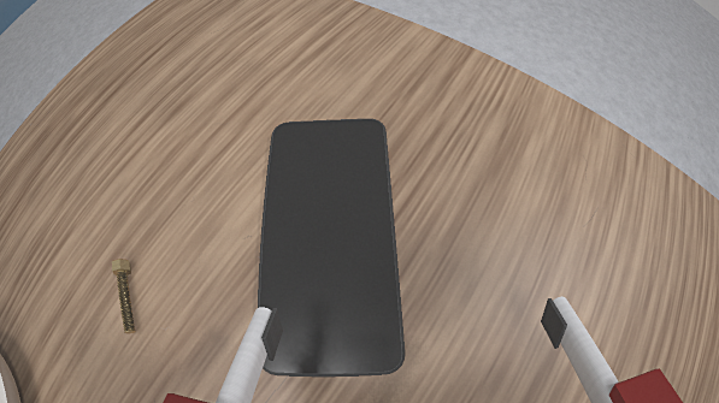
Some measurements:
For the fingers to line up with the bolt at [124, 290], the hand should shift 7in to the left.
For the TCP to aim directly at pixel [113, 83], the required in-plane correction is 11in to the left and 3in up.
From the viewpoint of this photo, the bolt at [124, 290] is 6in away.
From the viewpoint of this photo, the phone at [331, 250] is 7in away.
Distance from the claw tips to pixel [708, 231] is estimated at 12in.
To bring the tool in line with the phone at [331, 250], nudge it left.
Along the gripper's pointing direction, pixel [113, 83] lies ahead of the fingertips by 7in.
